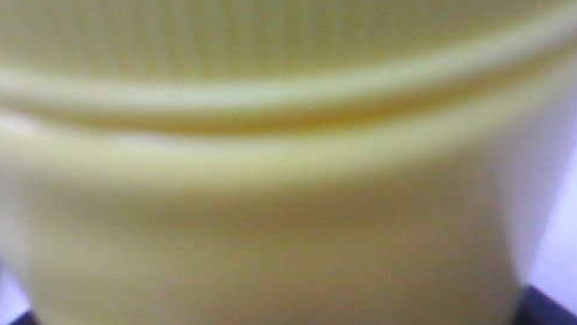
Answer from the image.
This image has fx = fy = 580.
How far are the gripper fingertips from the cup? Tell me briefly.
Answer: 0.078 m in a straight line.
